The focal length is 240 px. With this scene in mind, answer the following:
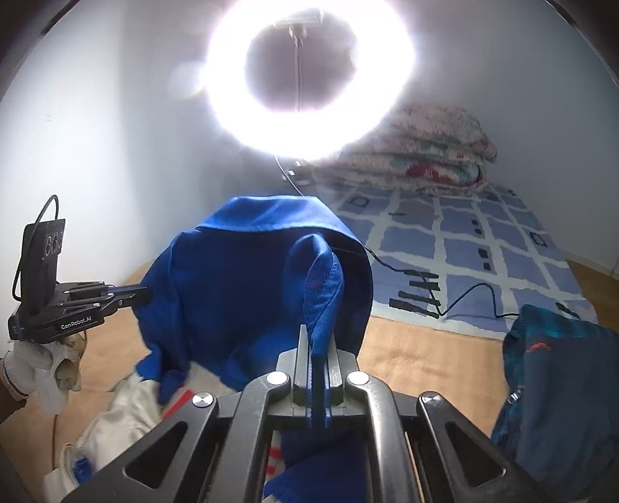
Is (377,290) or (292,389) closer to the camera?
(292,389)

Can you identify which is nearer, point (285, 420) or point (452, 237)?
point (285, 420)

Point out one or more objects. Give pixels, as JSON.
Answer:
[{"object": "jacket", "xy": [240, 279]}, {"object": "dark teal garment", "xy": [557, 387]}, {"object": "black cable", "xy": [462, 295]}]

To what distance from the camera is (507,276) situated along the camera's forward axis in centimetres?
36.2

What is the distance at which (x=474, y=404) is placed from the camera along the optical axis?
7.01 inches

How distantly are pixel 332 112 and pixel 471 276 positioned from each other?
37.4cm

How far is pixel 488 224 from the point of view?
1.716 feet

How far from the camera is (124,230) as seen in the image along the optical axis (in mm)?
434

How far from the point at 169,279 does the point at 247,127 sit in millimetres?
238

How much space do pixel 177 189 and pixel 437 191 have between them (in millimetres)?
793

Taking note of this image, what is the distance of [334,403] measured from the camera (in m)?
0.07

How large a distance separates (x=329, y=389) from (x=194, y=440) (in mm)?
47

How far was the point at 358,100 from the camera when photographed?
0.24 m

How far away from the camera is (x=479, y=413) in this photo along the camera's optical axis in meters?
0.17

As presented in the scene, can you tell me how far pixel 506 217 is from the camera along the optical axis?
1.823 feet

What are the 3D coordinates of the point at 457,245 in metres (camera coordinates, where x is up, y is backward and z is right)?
(0.041, -0.462, 0.337)

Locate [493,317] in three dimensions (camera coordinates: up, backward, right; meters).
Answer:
(-0.087, -0.287, 0.295)

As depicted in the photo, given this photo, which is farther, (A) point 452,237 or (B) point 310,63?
(A) point 452,237
